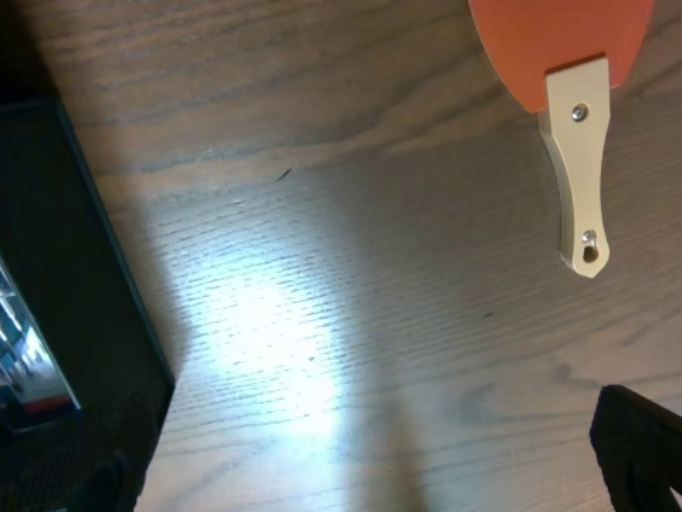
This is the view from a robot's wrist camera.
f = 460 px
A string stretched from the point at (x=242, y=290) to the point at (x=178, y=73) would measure 0.124 metres.
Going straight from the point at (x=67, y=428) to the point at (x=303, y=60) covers 0.201 metres.
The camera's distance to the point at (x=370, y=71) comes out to 0.235 metres.
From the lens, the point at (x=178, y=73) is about 0.229 metres away.
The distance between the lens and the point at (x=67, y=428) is 0.074 metres.
